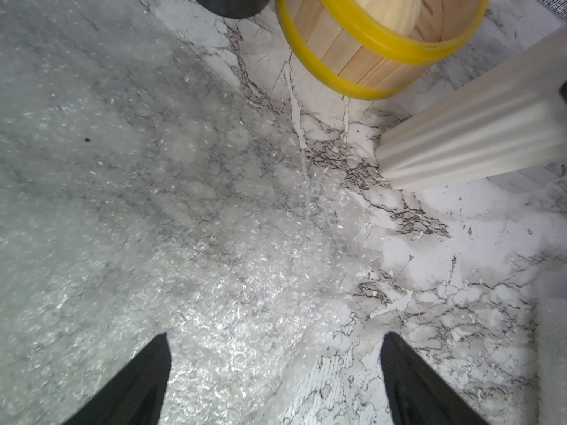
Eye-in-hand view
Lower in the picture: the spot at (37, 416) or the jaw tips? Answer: the spot at (37, 416)
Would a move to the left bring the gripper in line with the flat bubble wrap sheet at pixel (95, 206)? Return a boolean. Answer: true
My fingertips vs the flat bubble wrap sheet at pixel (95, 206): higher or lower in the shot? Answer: lower
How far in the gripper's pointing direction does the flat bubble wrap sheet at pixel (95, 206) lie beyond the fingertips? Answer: around 8.5 cm
